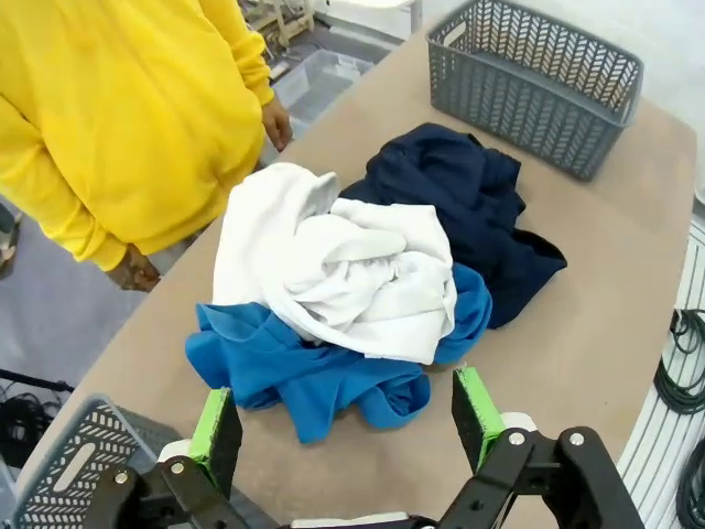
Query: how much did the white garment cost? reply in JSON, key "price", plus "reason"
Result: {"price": null, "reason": "can't tell the price from a photo"}
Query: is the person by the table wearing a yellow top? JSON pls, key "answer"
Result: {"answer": "yes"}
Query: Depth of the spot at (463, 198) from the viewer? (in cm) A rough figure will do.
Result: I'd say 34 cm.
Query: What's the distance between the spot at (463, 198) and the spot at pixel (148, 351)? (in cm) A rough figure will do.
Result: 41 cm
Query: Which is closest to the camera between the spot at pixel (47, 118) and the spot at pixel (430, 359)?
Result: The spot at pixel (430, 359) sits closer.
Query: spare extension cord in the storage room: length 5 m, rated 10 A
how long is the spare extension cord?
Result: The spare extension cord is 5 m long.
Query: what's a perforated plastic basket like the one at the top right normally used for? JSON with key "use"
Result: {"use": "holding and carrying items such as laundry"}
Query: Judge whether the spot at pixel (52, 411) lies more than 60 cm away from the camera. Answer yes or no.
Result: yes
